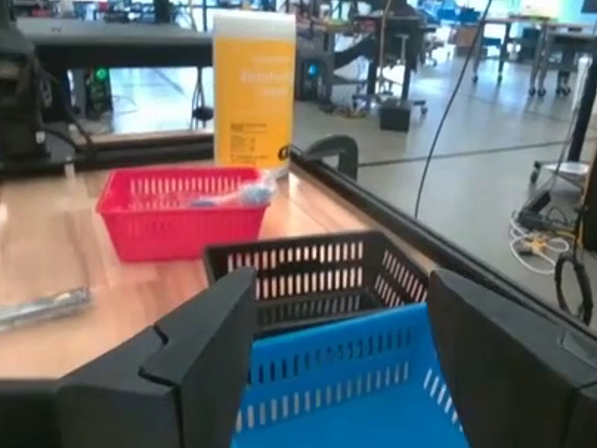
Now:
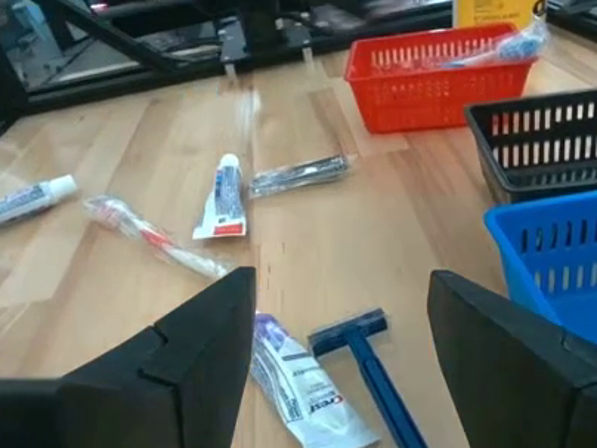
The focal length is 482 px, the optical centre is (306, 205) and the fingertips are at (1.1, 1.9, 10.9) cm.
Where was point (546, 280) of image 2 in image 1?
[258, 412]
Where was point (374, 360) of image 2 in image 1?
out of view
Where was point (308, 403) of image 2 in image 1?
out of view
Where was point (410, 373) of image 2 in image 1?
out of view
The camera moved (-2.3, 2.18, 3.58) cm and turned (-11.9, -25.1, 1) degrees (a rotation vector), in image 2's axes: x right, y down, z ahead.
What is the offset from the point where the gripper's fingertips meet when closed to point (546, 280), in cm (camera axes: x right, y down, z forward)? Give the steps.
In image 1: (258, 412)
Lens distortion: small
Without the rotation = (258, 412) rotated by (11.9, 25.1, -1) degrees = (475, 307)
Disparity in x = 475 - 546 = -71 px
Pixels from centre = 475 - 306 = 169 px
Depth = (focal length * move right - pixels from centre * move ahead) / disparity = (482 * (-2.3) - 169 * 3.58) / (-71) = (-1108.6 - 605.02) / (-71) = -1713.62 / (-71) = 24.1 cm
Right of the camera = (x - centre x) * depth / focal length = (546 - 306) * 24.1 / 482 = 12.0 cm
Down from the camera = (y - centre y) * depth / focal length = (280 - 205) * 24.1 / 482 = 3.8 cm
From the fingertips = (right, down, depth) - fingertips = (12.0, 3.8, 24.1) - (1.1, 1.9, 10.9) = (10.9, 1.9, 13.2) cm
Between the fingers? no
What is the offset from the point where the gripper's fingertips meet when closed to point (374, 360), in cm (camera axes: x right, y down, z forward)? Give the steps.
In image 1: out of view, so can't triangulate
Depth by eye: about 21.9 cm
Right of the camera = (x - centre x) * depth / focal length = (374 - 306) * 21.9 / 482 = 3.1 cm
Down from the camera = (y - centre y) * depth / focal length = (360 - 205) * 21.9 / 482 = 7.0 cm
From the fingertips = (right, down, depth) - fingertips = (3.1, 7.0, 21.9) - (1.1, 1.9, 10.9) = (2.0, 5.1, 11.0) cm
Between the fingers? no
